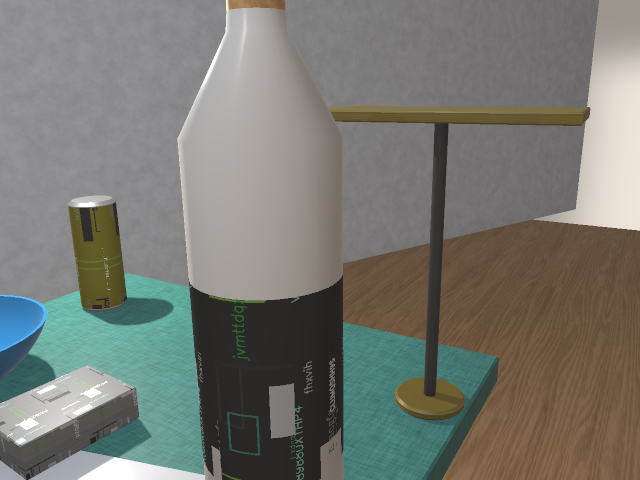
How far is the can at (97, 252) from where the picture was taken? Give it in meters. Answer in JSON.
Answer:
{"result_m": 0.65}
Report the depth value at point (561, 314). Give it in meters. Answer in JSON.
Answer:
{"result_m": 2.63}
Judge whether point (125, 211) lies more than 1 m away from the camera. Answer in JSON.
Answer:
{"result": true}
